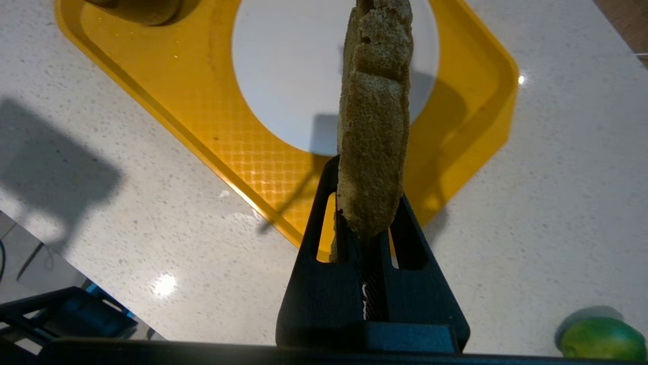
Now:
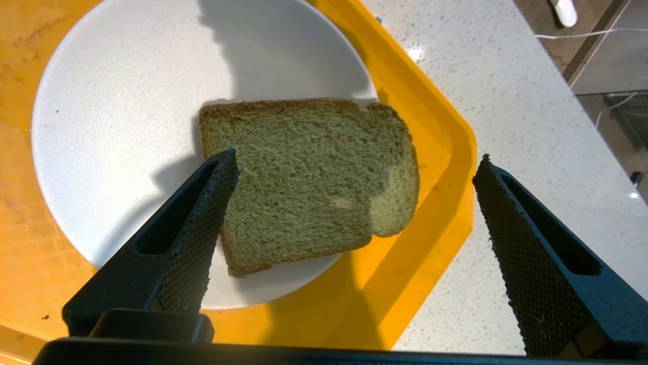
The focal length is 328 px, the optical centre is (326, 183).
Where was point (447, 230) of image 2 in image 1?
[485, 135]
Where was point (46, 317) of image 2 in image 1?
[216, 138]
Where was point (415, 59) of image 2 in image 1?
[471, 6]
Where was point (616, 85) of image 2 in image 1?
out of view
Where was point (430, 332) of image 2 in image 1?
[468, 236]
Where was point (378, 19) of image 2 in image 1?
out of view
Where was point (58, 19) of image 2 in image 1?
out of view
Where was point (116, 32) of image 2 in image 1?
out of view
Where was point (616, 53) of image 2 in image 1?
out of view
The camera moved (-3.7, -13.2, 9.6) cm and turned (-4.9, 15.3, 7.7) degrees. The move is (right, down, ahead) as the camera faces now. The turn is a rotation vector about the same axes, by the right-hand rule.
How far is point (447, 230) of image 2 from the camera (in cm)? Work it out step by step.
Same point in image 1: (485, 135)
Lens distortion: small
Without the rotation = (485, 135) rotated by (4.9, -15.3, -7.7) degrees = (380, 97)
Parallax in y = 97 - 230 = -133 px
Pixels from centre = 97 - 183 = -86 px
Depth = (focal length * move down - pixels from centre * move ahead) / parallax = (328 * (-13.2) - (-86) * 9.6) / (-133) = (-4329.6 - (-825.6)) / (-133) = -3504 / (-133) = 26.3 cm
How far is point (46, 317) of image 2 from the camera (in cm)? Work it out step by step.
Same point in image 1: (216, 138)
Lens distortion: small
Without the rotation = (216, 138) rotated by (4.9, -15.3, -7.7) degrees = (95, 124)
Parallax in y = 124 - 317 = -193 px
Pixels from centre = 124 - 183 = -59 px
Depth = (focal length * move down - pixels from centre * move ahead) / parallax = (328 * (-13.2) - (-59) * 9.6) / (-193) = (-4329.6 - (-566.4)) / (-193) = -3763.2 / (-193) = 19.5 cm
